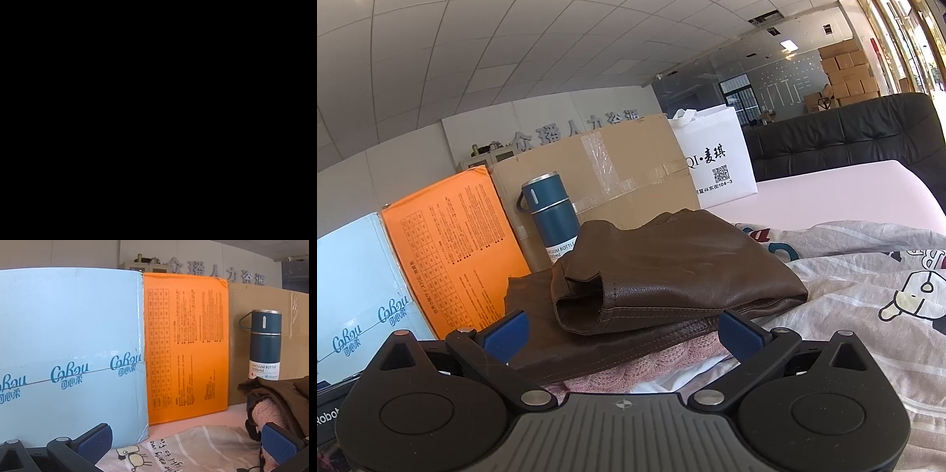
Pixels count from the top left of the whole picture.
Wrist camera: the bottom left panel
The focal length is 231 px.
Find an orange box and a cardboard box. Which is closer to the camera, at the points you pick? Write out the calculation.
Orange box: pixel (187, 354), depth ≈ 43.9 cm
Cardboard box: pixel (295, 329), depth ≈ 54.8 cm
Compare the depths: 43.9 < 54.8
Closer: orange box
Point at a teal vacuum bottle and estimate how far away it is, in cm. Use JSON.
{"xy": [265, 345], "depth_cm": 43.1}
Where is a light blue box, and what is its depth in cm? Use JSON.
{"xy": [38, 354], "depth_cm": 23.4}
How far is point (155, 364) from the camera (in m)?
0.417
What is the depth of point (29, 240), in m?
2.630
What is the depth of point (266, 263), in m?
5.301
